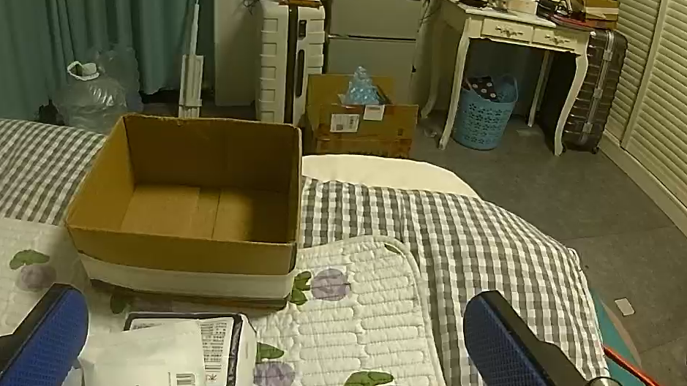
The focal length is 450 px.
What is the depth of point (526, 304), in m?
0.423
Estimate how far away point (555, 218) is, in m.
1.630
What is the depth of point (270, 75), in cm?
191.5
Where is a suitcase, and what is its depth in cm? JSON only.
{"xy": [606, 45], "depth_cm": 177.1}
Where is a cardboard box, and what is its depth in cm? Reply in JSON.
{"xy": [333, 128], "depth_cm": 168.8}
